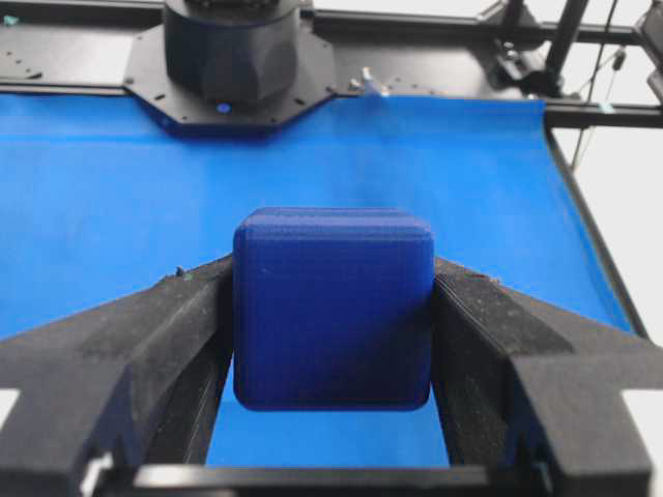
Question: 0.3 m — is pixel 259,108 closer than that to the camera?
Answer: No.

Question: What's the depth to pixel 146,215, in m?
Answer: 0.529 m.

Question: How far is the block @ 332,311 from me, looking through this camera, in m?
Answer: The block @ 332,311 sits about 0.137 m away.

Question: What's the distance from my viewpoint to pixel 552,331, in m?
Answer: Approximately 0.102 m.

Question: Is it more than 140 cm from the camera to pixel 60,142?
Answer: No.

